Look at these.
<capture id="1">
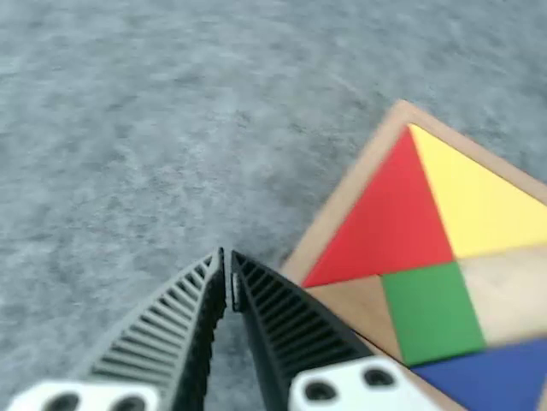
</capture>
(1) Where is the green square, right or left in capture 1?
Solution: Right
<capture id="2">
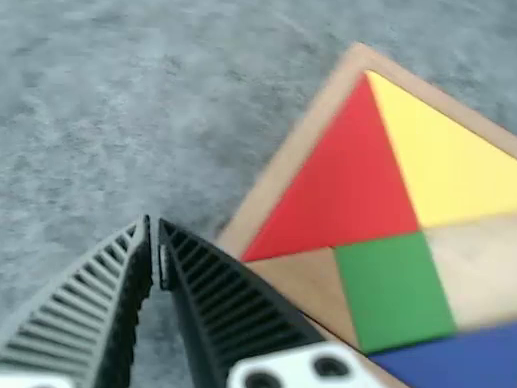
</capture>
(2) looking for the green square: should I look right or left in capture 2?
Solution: Right
